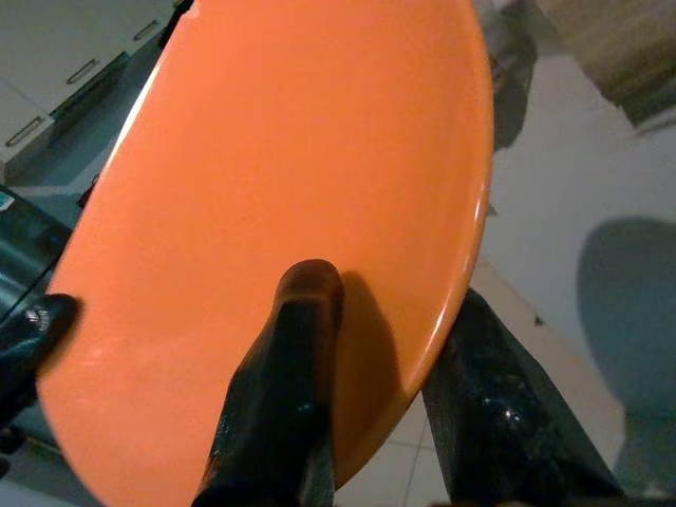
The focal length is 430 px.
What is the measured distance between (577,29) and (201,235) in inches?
11.19

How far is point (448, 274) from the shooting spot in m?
0.076

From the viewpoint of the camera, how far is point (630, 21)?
27.3cm

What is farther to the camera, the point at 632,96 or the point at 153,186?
the point at 632,96

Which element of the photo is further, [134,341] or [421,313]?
[134,341]

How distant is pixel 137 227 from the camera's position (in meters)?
0.220

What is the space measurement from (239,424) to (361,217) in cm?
6.5

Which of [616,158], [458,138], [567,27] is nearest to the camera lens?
[458,138]

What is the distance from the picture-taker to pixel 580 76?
0.326 metres

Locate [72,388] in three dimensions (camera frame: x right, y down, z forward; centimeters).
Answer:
(-11.8, 6.3, 18.7)

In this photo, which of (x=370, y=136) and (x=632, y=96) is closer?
(x=370, y=136)

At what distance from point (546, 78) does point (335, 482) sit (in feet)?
1.202

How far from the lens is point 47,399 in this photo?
7.40 inches

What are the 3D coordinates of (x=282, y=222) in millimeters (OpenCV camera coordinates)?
(-18, -8, 137)

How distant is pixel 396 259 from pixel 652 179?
39.1 cm

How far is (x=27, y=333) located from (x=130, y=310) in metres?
0.049

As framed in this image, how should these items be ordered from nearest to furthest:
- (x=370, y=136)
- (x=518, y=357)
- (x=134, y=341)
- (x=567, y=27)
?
(x=518, y=357), (x=370, y=136), (x=134, y=341), (x=567, y=27)

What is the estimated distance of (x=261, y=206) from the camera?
5.78 inches

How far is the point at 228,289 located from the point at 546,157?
0.364 metres

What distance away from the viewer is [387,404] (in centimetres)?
7.7

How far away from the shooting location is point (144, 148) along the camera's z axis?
0.230m

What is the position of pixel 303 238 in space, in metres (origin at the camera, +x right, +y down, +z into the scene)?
(-0.010, -0.002, 0.128)

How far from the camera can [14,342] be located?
19.6 centimetres
